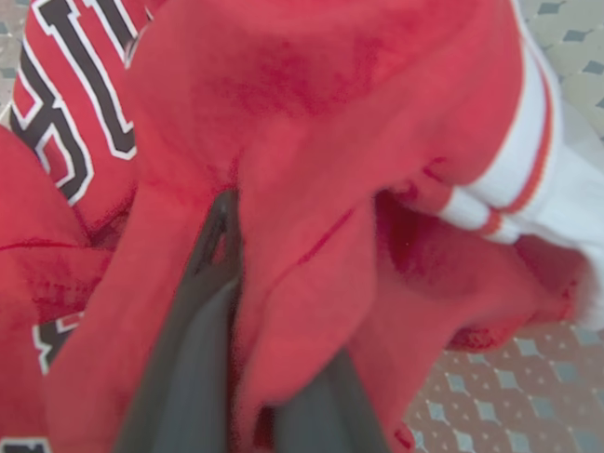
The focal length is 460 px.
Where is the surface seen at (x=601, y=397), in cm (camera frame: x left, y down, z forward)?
(-7.4, 4.2, 12.3)

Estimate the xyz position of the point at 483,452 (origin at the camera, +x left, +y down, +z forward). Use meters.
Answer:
(-0.054, 0.067, 0.147)

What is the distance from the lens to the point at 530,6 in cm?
13.6

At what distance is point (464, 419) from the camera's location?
156 mm

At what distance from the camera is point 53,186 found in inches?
5.75

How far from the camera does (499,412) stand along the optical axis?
0.147 m

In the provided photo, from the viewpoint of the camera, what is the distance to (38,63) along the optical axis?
0.139 m

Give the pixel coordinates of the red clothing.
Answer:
(315,38)

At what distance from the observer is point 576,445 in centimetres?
12.4

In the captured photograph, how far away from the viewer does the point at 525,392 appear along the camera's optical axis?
142 millimetres

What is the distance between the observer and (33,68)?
0.464 ft
